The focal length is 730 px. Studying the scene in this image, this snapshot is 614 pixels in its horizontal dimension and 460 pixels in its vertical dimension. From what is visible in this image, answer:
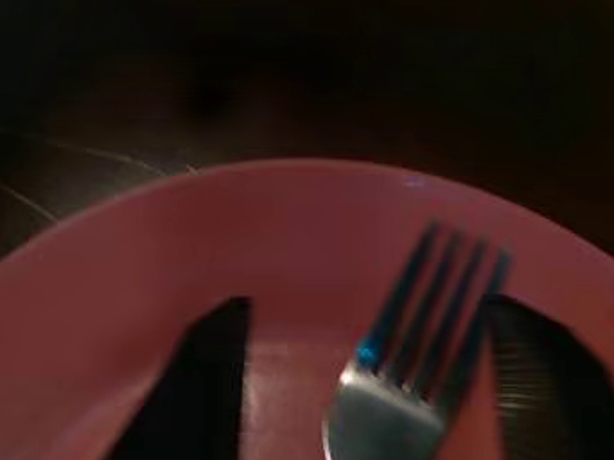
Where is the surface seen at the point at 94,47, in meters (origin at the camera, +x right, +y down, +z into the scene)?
(-0.062, -0.053, 0.210)

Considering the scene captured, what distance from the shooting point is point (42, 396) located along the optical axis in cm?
15.3

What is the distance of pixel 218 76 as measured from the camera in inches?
7.89

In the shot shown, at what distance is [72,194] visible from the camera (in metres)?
0.188

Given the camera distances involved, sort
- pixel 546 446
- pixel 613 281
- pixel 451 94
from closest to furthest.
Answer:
pixel 546 446, pixel 613 281, pixel 451 94

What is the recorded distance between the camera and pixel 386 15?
0.666ft

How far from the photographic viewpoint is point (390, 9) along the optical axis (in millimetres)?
204

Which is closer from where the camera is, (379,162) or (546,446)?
(546,446)

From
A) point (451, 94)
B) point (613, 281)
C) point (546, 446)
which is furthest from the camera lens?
point (451, 94)

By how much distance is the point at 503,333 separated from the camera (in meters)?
0.098

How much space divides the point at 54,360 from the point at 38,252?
0.023 meters

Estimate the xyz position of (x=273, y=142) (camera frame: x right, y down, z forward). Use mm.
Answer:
(-9, -23, 187)

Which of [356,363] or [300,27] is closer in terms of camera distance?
[356,363]

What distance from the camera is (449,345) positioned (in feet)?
0.476

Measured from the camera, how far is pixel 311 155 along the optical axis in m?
0.184

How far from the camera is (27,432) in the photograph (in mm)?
152

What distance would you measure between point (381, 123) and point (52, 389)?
0.331 ft

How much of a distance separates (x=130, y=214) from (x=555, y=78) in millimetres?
113

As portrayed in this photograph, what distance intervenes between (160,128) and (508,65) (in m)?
0.093

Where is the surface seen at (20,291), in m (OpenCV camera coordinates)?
(-0.061, 0.013, 0.153)

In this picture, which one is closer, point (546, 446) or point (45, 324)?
point (546, 446)

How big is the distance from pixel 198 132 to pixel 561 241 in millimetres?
96

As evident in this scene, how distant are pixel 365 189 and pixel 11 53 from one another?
12.6cm
